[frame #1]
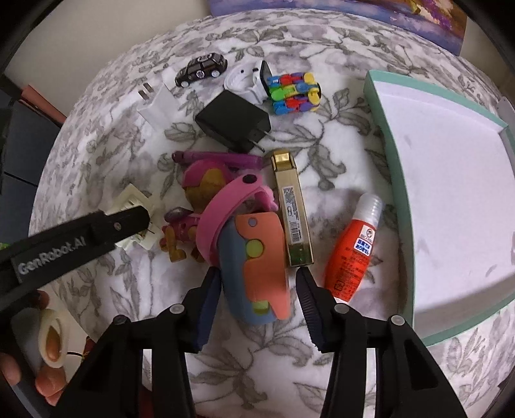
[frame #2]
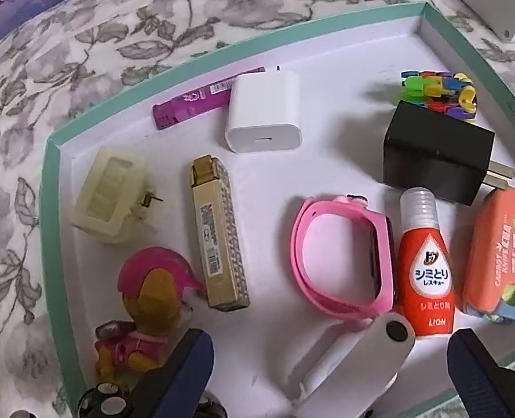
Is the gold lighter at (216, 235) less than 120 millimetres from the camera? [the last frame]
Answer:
Nope
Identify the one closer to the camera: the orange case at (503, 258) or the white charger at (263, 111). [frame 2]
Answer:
The orange case
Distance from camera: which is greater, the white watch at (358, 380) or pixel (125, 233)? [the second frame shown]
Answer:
Pixel (125, 233)
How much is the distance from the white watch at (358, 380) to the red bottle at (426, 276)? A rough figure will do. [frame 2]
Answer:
Around 60 millimetres
